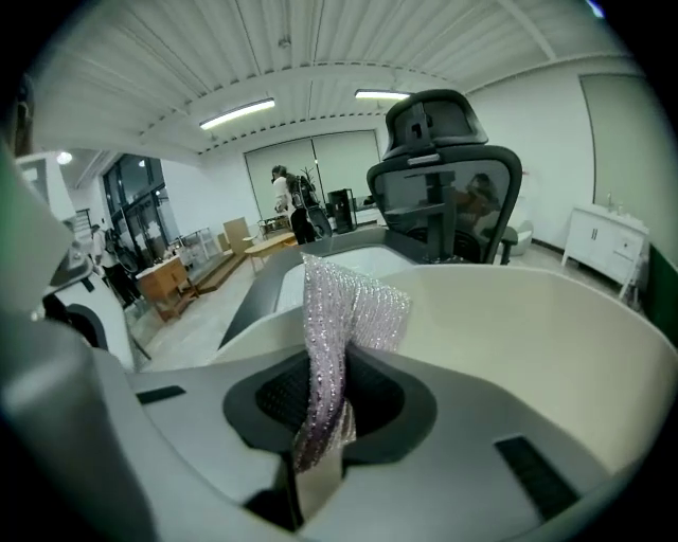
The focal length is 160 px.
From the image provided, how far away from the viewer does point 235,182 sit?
3106 millimetres

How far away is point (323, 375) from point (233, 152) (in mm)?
4511

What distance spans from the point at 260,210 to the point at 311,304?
4.193 m

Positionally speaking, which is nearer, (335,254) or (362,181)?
(335,254)

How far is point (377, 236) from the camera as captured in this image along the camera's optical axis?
553mm

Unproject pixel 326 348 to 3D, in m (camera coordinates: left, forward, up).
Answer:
(0.006, 0.082, -0.045)

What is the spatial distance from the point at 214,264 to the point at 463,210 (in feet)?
13.109

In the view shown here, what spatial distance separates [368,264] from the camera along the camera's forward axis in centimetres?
43.6

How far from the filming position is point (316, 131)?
300.9cm

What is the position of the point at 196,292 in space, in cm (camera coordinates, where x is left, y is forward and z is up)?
(233.8, 210.2, -42.9)

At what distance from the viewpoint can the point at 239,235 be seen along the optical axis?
349.8 centimetres

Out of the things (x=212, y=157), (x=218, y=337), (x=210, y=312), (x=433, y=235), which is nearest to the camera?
(x=433, y=235)

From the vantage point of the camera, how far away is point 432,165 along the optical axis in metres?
0.357

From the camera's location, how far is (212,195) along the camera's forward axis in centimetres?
305.3

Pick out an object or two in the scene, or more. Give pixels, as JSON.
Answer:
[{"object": "scrubber", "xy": [342, 317]}]

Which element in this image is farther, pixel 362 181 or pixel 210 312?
pixel 362 181

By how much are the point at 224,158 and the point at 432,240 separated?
4.510m

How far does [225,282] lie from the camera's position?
8.206 ft
